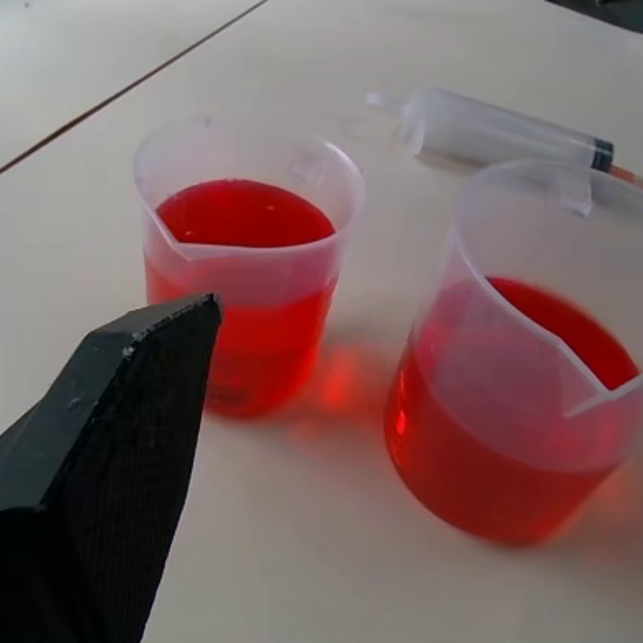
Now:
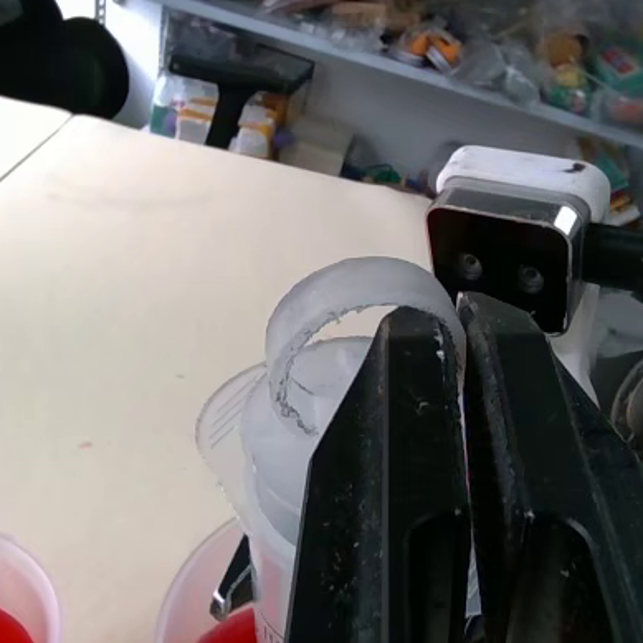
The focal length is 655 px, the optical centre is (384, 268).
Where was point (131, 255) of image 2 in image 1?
[406, 47]
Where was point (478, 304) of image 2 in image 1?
on the gripper
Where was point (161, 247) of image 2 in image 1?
[432, 46]
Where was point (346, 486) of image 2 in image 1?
on the gripper
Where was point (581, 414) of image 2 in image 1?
on the gripper
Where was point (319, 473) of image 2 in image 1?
on the gripper
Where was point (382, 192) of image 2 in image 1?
out of view
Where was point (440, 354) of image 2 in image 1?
on the gripper
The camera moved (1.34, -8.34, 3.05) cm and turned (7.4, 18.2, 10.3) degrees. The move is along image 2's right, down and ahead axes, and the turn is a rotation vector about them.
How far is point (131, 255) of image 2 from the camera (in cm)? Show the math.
Match in image 1: (406, 47)
Lens distortion: small
With the camera's turn undone = (406, 47) rotated by (-7.4, -18.2, -10.3) degrees = (163, 148)
Shift in y = 148 - 255 = -107 px
Pixels from centre = 148 - 268 = -120 px
Depth = (focal length * move down - pixels from centre * move ahead) / shift = (655 * (-8.34) - (-120) * 3.05) / (-107) = (-5462.7 - (-366)) / (-107) = -5096.7 / (-107) = 47.6 cm
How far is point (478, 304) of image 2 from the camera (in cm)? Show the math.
Match in image 1: it moves with the camera, so can't triangulate
Estimated depth: about 9.1 cm
